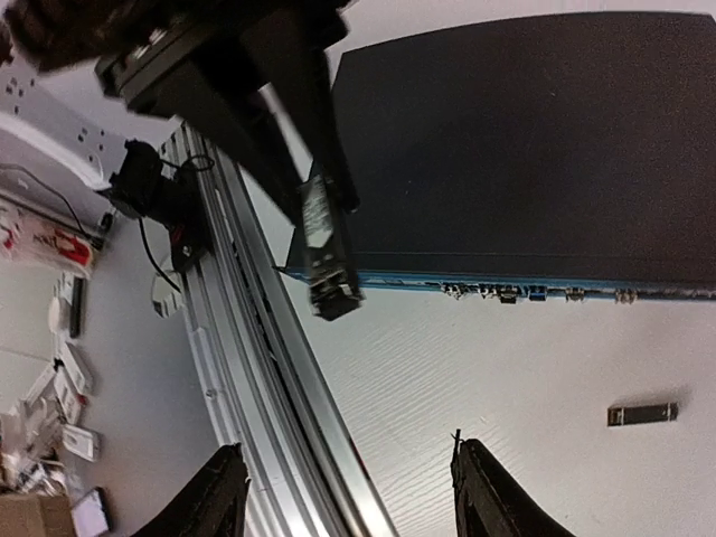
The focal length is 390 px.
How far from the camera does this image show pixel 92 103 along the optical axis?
0.504 metres

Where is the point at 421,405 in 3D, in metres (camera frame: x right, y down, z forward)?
(0.059, 0.112, 0.300)

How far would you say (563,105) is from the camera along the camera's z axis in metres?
0.271

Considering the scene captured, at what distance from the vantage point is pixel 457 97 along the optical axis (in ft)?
1.070

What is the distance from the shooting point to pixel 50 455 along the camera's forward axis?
599mm

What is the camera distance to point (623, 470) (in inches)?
8.04

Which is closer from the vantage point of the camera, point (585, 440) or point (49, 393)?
point (585, 440)

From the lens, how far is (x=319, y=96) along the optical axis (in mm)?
121

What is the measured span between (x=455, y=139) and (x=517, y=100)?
0.225ft

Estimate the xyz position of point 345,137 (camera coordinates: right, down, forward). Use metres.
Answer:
(-0.005, -0.135, 0.379)

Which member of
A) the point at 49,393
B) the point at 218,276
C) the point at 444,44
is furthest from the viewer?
the point at 49,393

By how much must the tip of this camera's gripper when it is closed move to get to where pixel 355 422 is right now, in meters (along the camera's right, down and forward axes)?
(0.005, 0.084, 0.230)

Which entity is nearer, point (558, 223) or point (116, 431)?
point (558, 223)

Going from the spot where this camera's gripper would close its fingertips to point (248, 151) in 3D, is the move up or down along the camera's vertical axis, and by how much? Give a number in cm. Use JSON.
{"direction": "up", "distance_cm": 9.3}

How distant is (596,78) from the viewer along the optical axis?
261mm

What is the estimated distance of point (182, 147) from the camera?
61.6cm

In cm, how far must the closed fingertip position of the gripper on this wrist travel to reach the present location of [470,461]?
3.2

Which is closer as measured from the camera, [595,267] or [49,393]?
[595,267]

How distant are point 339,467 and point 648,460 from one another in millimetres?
258

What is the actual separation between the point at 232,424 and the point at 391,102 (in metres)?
0.374

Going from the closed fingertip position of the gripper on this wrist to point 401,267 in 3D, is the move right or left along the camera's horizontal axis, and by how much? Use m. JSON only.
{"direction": "right", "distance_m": 0.041}

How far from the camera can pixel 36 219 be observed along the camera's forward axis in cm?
55.0

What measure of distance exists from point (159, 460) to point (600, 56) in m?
0.671

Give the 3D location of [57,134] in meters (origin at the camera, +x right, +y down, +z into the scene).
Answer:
(-0.317, -0.146, 0.316)

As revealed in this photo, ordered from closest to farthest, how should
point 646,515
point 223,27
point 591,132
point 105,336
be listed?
point 223,27, point 646,515, point 591,132, point 105,336

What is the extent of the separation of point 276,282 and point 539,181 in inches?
11.24

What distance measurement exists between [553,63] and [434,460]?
0.365 meters
